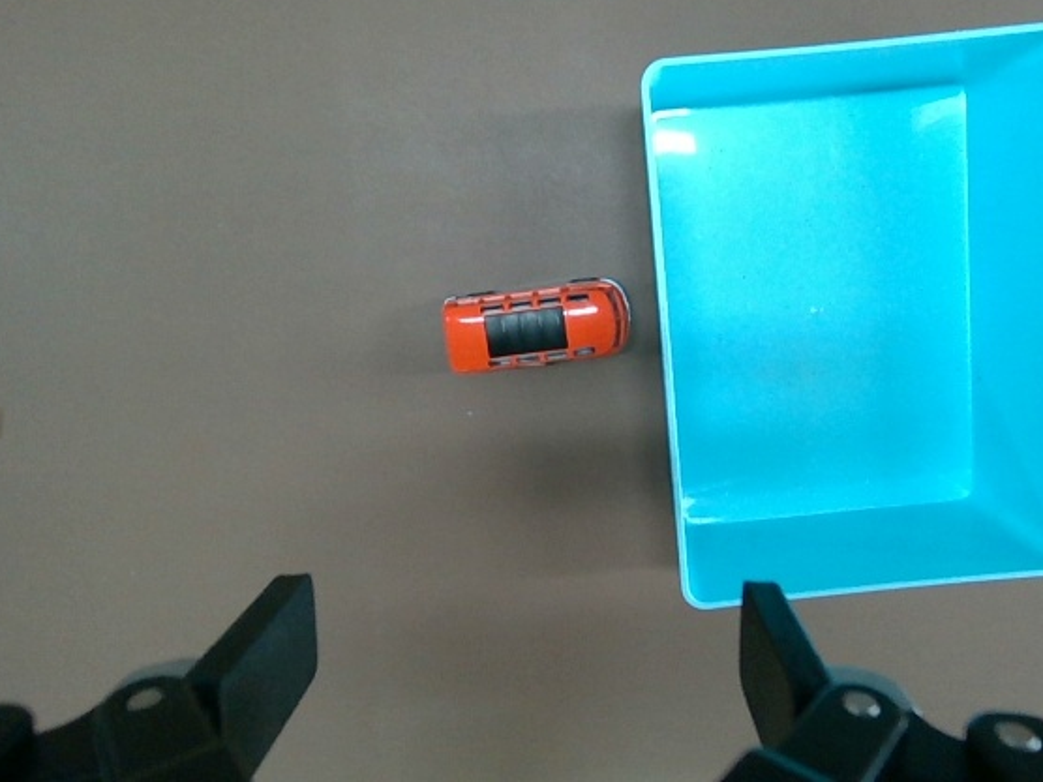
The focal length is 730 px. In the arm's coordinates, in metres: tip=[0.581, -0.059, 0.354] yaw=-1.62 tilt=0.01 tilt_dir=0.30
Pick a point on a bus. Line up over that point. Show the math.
Bus: at (539, 329)
Where the gripper would land: (564, 366)
Error right in the image ≈ -0.014 m
Error up in the image ≈ 0.033 m
Image right, in the arm's axes = (cos(yaw), sin(yaw)) = (cos(-1.62), sin(-1.62)) = (-0.049, -0.999)
Image up, in the arm's axes = (-sin(yaw), cos(yaw)) = (0.999, -0.049)
Move = error right × image right + error up × image up = -0.014 × (-0.049, -0.999) + 0.033 × (0.999, -0.049) = (0.034, 0.012) m
Goal = tip + move = (0.581, -0.059) + (0.034, 0.012) = (0.615, -0.047) m
Distance to move = √(0.034² + 0.012²) = 0.036 m
Lined up to begin with (within 0.02 m)? 0.036 ≥ 0.02, so no
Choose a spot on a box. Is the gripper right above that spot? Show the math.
Box: at (826, 314)
Where the gripper would land: (564, 366)
Error right in the image ≈ 0.185 m
Error up in the image ≈ 0.035 m
Image right, in the arm's axes = (cos(yaw), sin(yaw)) = (cos(-1.62), sin(-1.62)) = (-0.049, -0.999)
Image up, in the arm's axes = (-sin(yaw), cos(yaw)) = (0.999, -0.049)
Move = error right × image right + error up × image up = 0.185 × (-0.049, -0.999) + 0.035 × (0.999, -0.049) = (0.026, -0.187) m
Goal = tip + move = (0.581, -0.059) + (0.026, -0.187) = (0.607, -0.246) m
Distance to move = √(0.026² + (-0.187)²) = 0.189 m
Lined up (within 0.02 m)? 0.189 ≥ 0.02, so no
